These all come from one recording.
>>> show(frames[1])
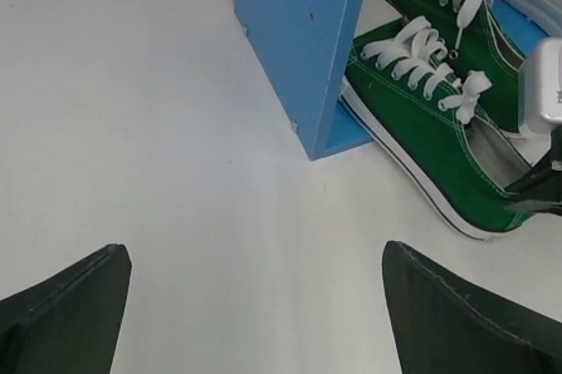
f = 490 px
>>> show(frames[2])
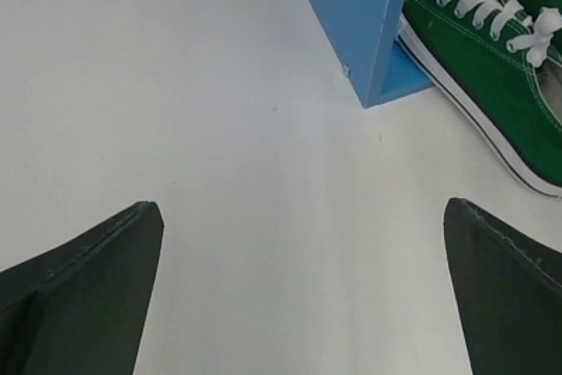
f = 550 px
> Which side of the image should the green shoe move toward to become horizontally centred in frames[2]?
Left
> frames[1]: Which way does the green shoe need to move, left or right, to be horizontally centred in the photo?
Left
